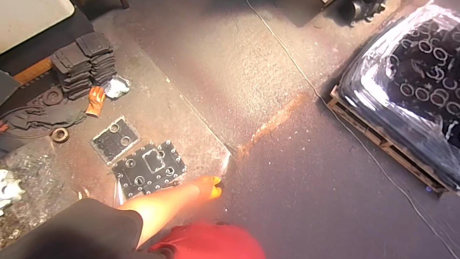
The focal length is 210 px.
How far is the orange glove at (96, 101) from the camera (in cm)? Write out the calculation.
Edges: (99, 86), (91, 116)
True size ≈ 19.6 cm
Size in pixels = √((99 − 91)² + (116 − 86)²) = 31 px
Depth = focal length × true size / size in pixels = 210 × 19.6 / 31 = 132.8 cm
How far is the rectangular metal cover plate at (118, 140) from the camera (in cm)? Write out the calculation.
Edges: (99, 155), (133, 127)
True size ≈ 27.8 cm
Size in pixels = √((133 − 99)² + (155 − 127)²) = 44 px
Depth = focal length × true size / size in pixels = 210 × 27.8 / 44 = 132.7 cm
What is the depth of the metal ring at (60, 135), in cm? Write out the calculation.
Edges: (50, 136), (69, 136)
True size ≈ 11.4 cm
Size in pixels = 69 − 50 = 19 px
Depth = focal length × true size / size in pixels = 210 × 11.4 / 19 = 126.0 cm
